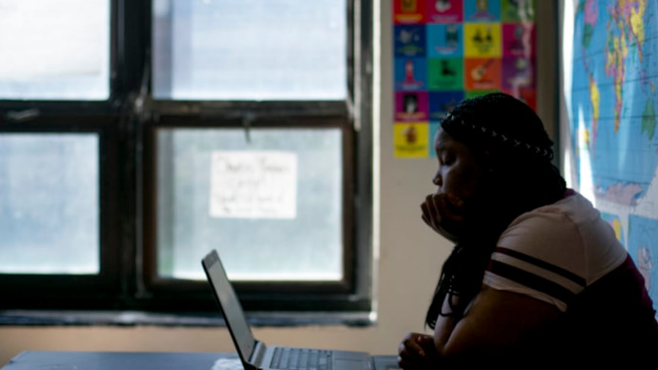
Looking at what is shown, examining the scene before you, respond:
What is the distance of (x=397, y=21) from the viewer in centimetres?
243

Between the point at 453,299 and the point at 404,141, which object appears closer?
the point at 453,299

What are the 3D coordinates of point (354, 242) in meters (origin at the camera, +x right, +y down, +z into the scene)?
(0.08, 0.17, 2.53)

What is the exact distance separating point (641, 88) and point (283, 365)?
0.92m

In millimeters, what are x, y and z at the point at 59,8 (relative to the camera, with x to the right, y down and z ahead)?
(-835, -547, 2522)

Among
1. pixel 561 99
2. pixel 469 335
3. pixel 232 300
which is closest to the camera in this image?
pixel 469 335

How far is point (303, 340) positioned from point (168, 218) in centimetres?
56

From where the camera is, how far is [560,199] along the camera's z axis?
4.79 feet

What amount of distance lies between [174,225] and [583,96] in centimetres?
125

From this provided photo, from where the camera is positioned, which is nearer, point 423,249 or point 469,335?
point 469,335

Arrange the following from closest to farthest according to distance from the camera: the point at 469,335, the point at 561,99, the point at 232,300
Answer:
the point at 469,335 → the point at 232,300 → the point at 561,99

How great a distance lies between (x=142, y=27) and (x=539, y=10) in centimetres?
120

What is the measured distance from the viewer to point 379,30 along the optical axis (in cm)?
243

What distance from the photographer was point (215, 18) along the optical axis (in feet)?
8.25

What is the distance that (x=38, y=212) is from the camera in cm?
254

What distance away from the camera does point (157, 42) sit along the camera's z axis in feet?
8.28

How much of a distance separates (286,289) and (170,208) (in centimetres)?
44

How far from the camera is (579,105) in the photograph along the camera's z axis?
2.16 meters

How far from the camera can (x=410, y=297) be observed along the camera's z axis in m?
2.46

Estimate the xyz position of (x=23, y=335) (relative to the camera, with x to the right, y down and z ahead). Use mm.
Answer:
(-918, 452, 2459)

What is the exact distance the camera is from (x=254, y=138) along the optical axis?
2.53 m

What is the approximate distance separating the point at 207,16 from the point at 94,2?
354mm
